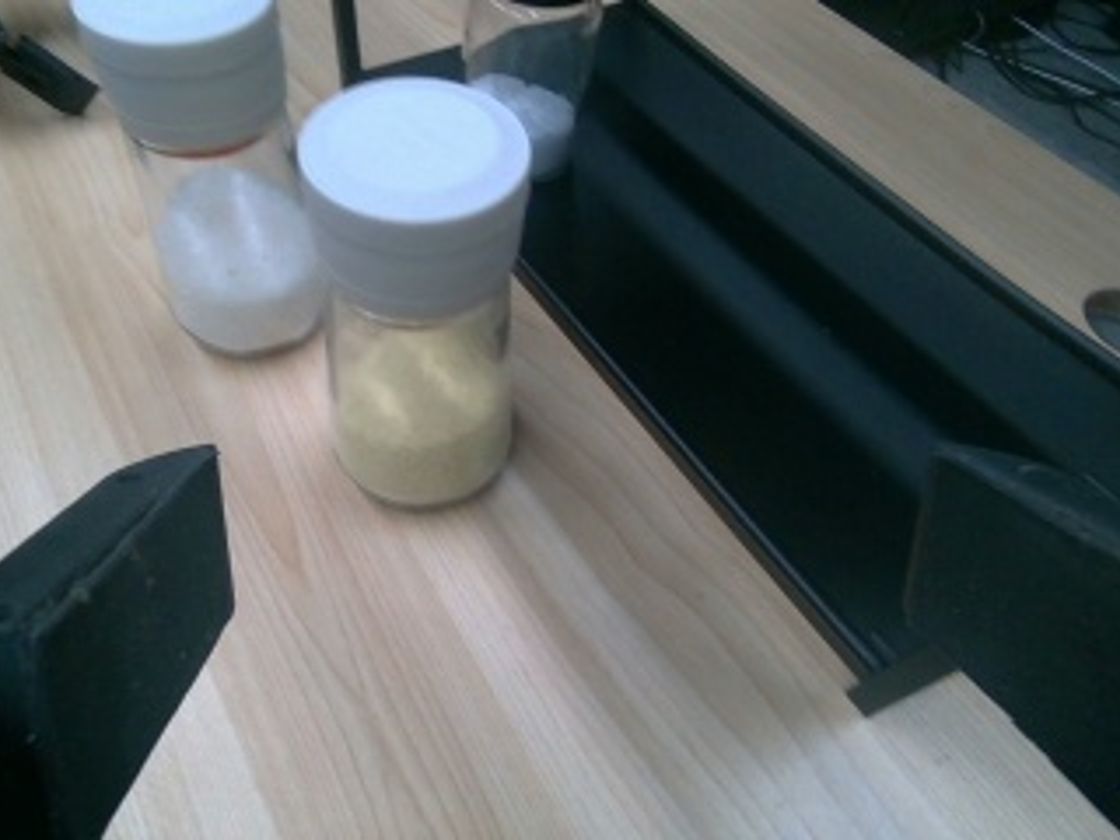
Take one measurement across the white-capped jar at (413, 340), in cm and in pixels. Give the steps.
True size ≈ 13.4 cm
Opposite edges: (413, 78), (413, 505)
Size in the image = 505 − 78 = 427 px
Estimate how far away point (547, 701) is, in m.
0.24
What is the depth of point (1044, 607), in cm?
7.3
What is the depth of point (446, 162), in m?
0.18
